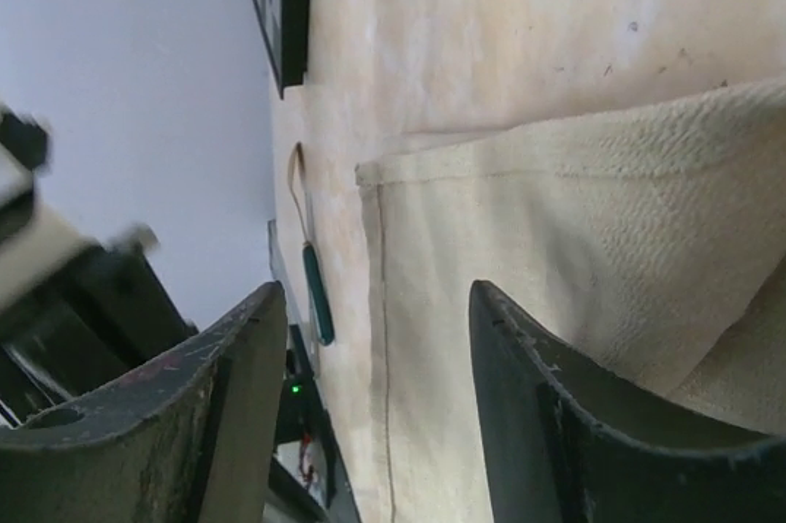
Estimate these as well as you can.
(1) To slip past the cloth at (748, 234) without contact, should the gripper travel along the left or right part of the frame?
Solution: Left.
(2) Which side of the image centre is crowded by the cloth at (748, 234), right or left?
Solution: Right.
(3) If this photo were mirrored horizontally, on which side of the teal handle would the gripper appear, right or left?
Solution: Left.
